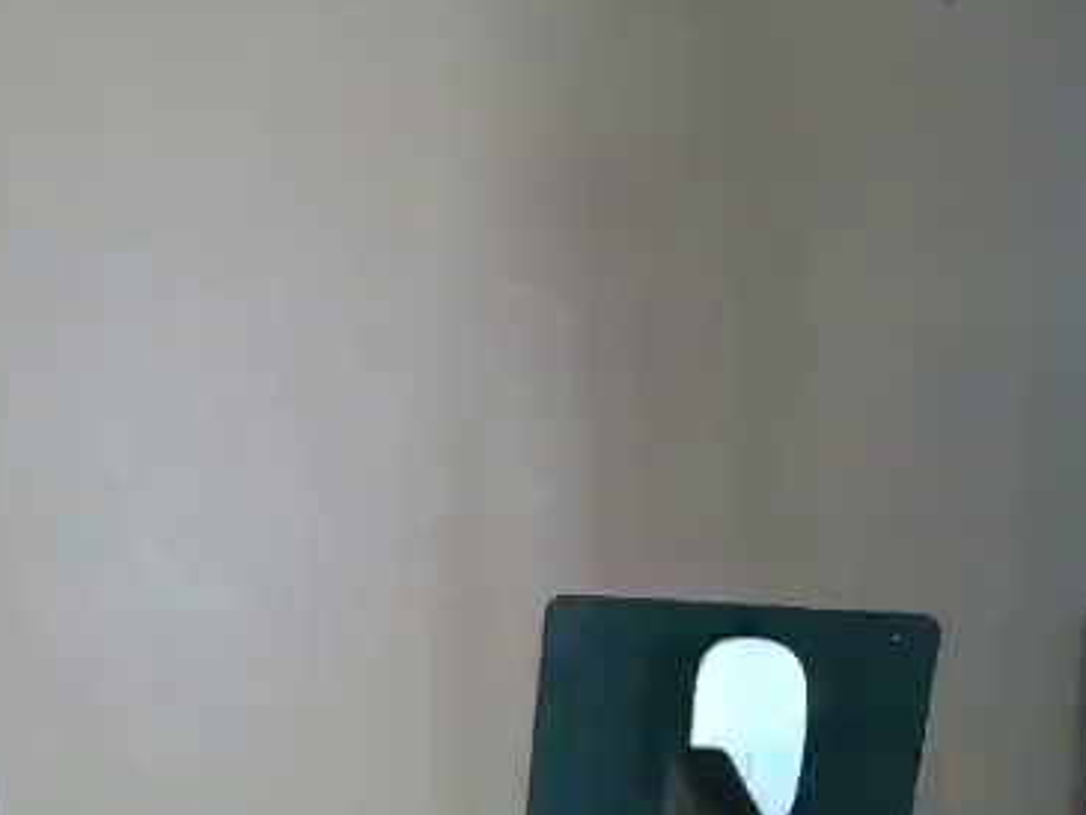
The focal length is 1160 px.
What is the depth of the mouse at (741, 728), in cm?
59.0
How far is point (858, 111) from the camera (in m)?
0.553
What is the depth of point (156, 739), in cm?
61.6
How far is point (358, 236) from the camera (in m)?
0.566
